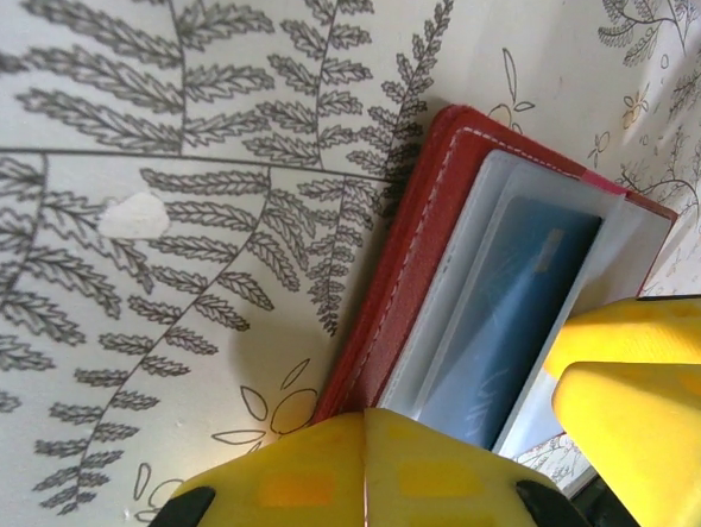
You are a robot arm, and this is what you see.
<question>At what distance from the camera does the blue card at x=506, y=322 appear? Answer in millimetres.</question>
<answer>Roughly 115 millimetres.</answer>
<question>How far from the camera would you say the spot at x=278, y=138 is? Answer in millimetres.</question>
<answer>The depth is 60 millimetres.</answer>
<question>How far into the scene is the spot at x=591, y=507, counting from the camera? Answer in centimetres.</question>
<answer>Estimated at 37.4 centimetres.</answer>
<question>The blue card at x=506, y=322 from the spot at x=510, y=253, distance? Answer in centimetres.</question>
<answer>approx 2.2 centimetres</answer>
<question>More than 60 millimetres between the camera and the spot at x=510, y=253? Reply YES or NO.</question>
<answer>YES</answer>
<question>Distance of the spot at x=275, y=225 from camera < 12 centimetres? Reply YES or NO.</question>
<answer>YES</answer>
